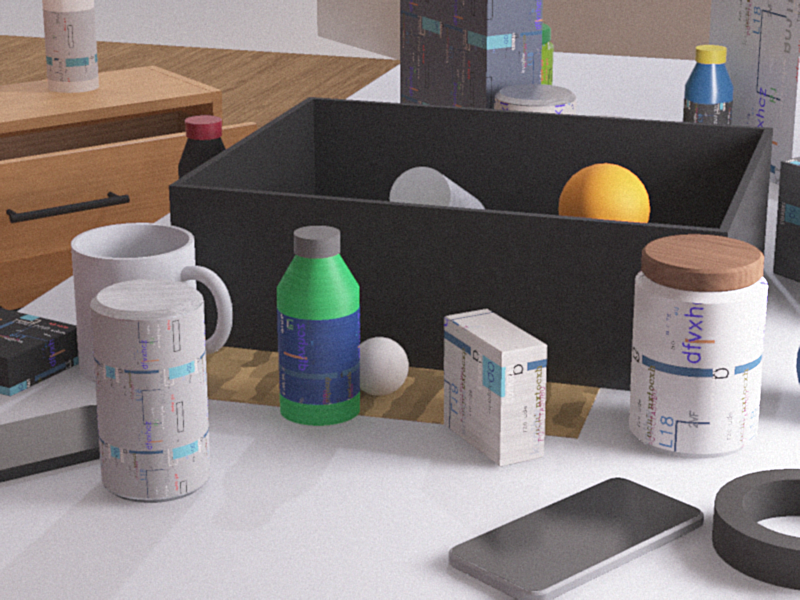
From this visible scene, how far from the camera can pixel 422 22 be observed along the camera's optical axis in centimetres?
171.5

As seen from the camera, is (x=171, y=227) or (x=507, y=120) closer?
(x=171, y=227)

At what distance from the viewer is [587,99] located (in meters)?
2.067

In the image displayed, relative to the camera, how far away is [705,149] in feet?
4.736

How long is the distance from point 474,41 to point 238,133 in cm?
71.0

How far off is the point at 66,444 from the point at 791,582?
1.500ft

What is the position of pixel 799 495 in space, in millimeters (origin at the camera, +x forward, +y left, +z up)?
(1029, -234, -114)

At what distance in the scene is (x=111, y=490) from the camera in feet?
3.466

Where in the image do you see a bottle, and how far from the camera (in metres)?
(318, 332), 1.136 metres

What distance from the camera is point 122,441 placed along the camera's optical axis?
1.038 metres

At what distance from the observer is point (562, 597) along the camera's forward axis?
0.943 m

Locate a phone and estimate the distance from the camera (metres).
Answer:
[575,539], 0.989 metres

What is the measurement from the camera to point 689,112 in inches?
68.31

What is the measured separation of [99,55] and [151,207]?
414.7 cm

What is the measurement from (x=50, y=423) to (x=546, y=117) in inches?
21.05

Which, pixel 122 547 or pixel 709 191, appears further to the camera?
pixel 709 191

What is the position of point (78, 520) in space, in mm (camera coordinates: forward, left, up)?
(1031, 188, -129)

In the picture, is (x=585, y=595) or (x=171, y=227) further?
(x=171, y=227)

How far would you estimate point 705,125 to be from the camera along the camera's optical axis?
1.437 meters
